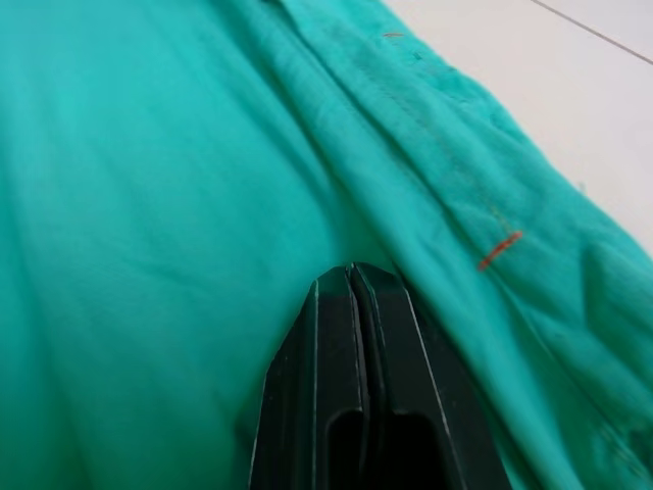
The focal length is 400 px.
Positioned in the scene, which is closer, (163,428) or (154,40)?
(163,428)

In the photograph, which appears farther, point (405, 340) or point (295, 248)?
point (295, 248)

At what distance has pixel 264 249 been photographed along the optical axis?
0.325 ft

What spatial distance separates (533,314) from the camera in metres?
0.081

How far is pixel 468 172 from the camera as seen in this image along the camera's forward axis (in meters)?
0.098

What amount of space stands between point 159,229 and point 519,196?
8.8cm

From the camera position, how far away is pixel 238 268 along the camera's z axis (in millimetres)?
97

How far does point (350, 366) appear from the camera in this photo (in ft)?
0.201

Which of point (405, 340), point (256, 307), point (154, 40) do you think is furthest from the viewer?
point (154, 40)

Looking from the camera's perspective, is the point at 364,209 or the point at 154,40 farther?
the point at 154,40

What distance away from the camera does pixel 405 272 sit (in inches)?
3.37

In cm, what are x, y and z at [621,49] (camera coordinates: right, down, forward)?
(16.0, -10.4, 21.2)

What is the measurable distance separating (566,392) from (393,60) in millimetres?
104

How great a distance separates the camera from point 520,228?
89 mm

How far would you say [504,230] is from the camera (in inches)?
3.51

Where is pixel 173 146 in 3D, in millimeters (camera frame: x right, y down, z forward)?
(-44, -28, 115)

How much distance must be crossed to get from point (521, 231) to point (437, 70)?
0.068 metres

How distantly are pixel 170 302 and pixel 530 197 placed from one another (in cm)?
8.6

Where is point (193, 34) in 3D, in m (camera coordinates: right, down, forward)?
(-0.046, -0.073, 0.139)

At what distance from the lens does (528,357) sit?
7.9 centimetres

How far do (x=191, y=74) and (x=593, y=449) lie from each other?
0.472 feet

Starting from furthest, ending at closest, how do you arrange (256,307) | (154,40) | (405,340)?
(154,40)
(256,307)
(405,340)

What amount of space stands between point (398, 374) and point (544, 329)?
1.49 inches
